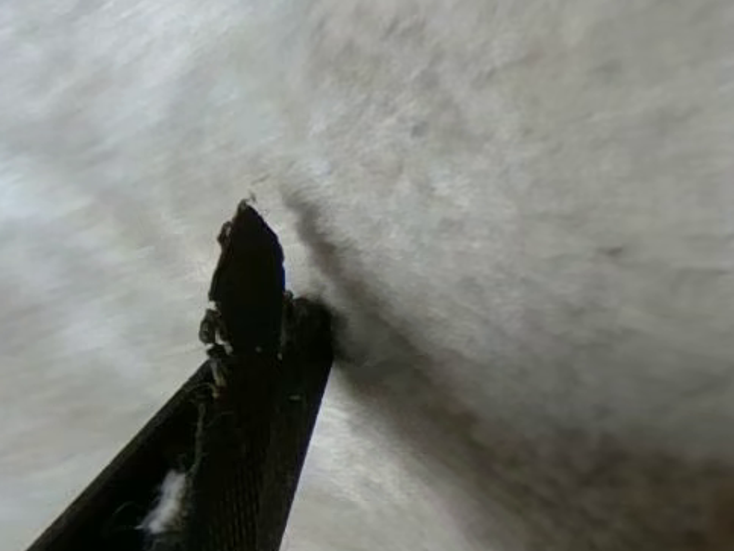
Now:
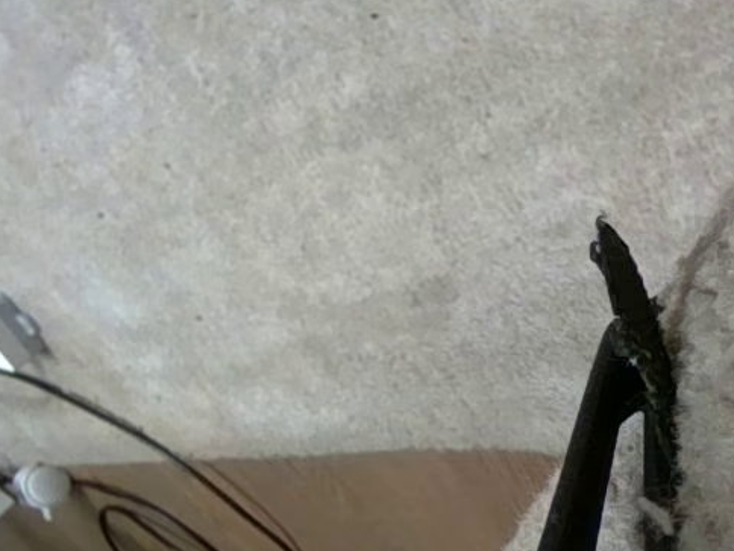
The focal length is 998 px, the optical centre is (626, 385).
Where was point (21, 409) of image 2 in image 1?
out of view
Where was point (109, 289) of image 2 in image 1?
out of view
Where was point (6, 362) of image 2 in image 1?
out of view
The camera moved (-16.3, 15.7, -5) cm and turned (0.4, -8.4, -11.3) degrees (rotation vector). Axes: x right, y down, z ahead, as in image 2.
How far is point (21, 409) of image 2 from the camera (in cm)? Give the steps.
Match in image 1: out of view, so can't triangulate
Estimated depth ≈ 97.5 cm
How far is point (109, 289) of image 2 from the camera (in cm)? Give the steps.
Match in image 1: out of view, so can't triangulate
Estimated depth ≈ 71.2 cm
